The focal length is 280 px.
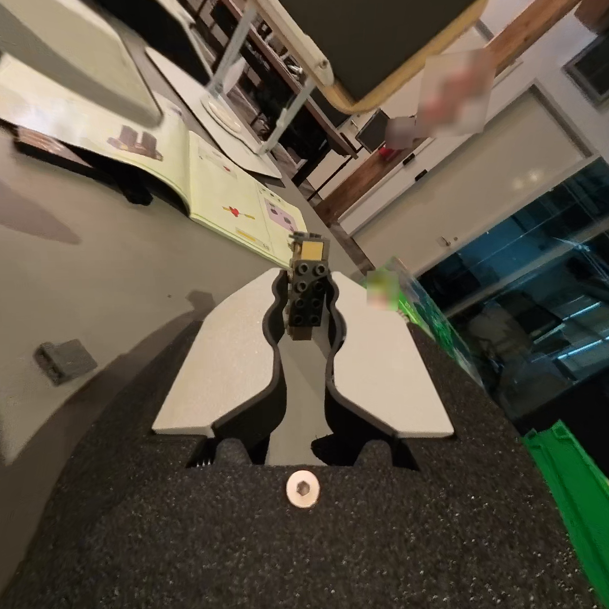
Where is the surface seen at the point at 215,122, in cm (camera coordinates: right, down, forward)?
(-13.8, -28.3, 42.4)

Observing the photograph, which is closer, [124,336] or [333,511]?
[333,511]

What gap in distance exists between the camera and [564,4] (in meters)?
1.64

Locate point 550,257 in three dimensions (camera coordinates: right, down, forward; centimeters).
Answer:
(274.4, -53.8, 311.8)

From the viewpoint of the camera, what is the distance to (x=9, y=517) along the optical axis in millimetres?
91

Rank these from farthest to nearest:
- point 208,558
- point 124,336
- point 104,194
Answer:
1. point 104,194
2. point 124,336
3. point 208,558

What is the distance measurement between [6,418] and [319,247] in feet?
0.44

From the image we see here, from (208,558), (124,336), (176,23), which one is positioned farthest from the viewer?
(124,336)

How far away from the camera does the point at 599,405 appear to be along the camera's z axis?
0.89m

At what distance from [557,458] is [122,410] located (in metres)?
0.36

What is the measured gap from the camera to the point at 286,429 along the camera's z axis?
0.19 m

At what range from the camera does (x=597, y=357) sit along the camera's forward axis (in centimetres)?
434.7

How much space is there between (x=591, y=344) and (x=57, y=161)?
633.4 centimetres

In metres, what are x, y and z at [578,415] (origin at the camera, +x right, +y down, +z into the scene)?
(0.863, 0.346, 0.898)

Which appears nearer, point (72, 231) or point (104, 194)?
point (72, 231)

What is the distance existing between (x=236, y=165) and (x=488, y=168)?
370.9 centimetres

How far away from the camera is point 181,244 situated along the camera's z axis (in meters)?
0.22

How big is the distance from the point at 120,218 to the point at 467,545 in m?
0.23

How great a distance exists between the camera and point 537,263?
125.06 inches

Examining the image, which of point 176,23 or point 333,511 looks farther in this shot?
point 176,23

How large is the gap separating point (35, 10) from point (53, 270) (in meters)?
0.11

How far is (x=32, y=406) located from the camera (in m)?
0.11

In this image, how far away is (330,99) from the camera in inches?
14.76
